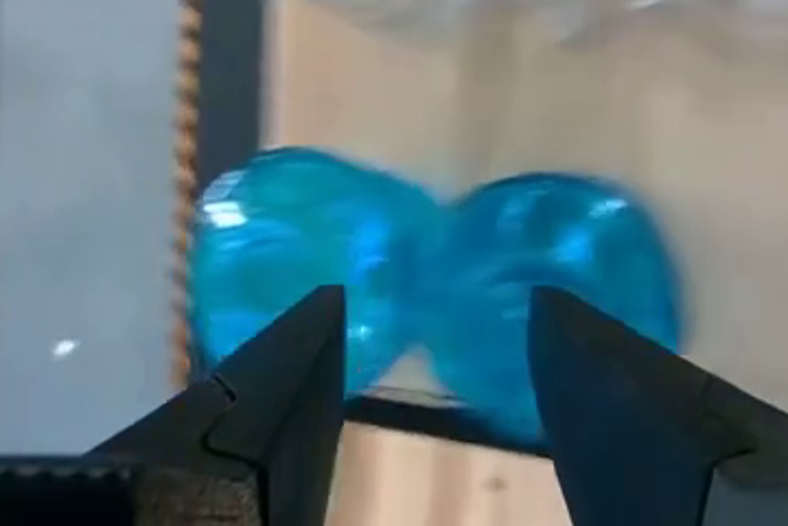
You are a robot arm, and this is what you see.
<question>the blue vase at (307, 220) less than 30mm from the end effector fingertips</question>
<answer>No</answer>
